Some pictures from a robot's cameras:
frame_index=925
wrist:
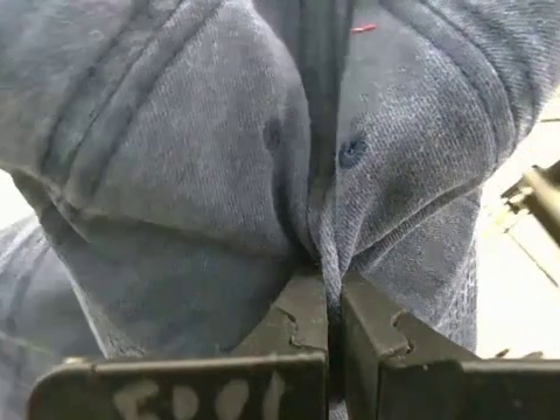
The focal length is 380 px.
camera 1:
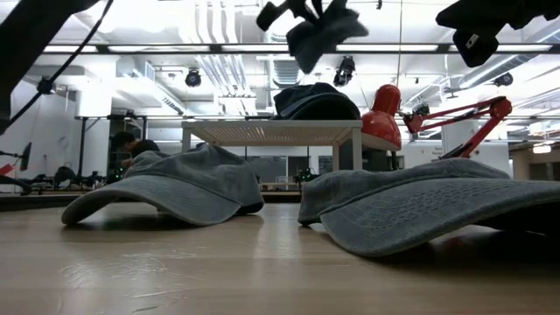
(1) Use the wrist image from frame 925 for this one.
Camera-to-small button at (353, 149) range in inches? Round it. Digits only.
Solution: 4
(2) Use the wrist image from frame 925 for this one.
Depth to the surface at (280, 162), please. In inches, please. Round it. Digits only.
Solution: 4
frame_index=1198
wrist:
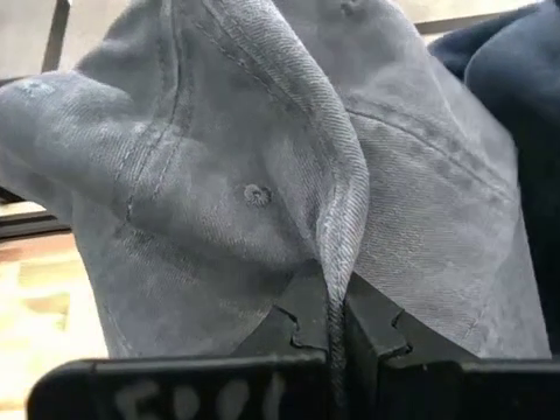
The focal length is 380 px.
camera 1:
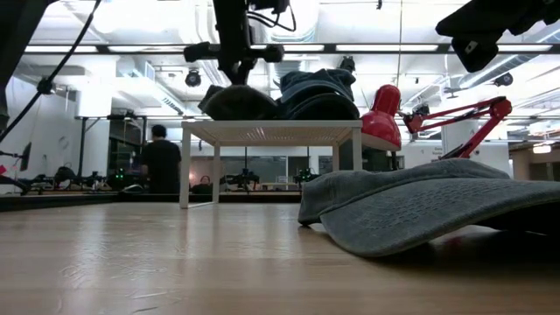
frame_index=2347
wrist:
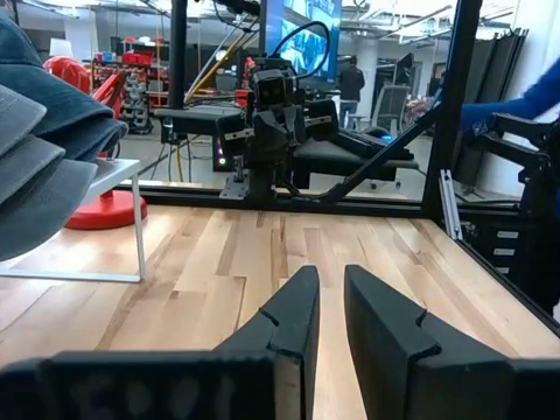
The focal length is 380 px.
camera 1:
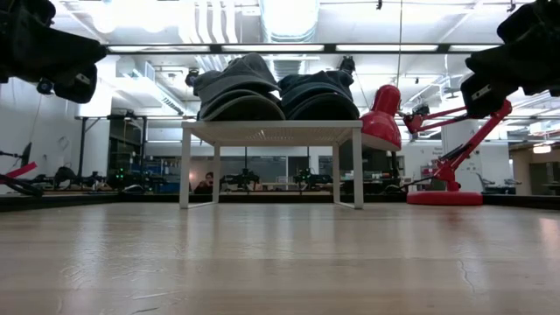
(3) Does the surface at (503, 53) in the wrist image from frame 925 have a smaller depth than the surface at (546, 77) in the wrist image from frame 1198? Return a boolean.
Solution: True
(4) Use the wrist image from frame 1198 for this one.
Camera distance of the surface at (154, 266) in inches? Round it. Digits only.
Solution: 5
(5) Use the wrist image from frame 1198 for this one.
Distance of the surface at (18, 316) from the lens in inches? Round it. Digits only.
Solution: 14
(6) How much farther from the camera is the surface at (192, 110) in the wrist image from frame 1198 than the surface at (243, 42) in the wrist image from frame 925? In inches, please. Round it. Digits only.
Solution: 1
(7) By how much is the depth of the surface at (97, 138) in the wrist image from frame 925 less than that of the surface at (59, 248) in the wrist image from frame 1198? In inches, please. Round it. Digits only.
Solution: 12
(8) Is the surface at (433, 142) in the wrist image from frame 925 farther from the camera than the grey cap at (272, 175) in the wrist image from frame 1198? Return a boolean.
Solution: False
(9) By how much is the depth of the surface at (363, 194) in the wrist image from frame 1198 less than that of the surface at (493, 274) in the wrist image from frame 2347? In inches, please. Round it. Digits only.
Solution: 18
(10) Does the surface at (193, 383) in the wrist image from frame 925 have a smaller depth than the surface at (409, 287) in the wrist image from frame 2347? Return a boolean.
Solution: True
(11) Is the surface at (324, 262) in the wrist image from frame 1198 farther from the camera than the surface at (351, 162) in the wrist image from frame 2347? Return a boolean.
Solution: False
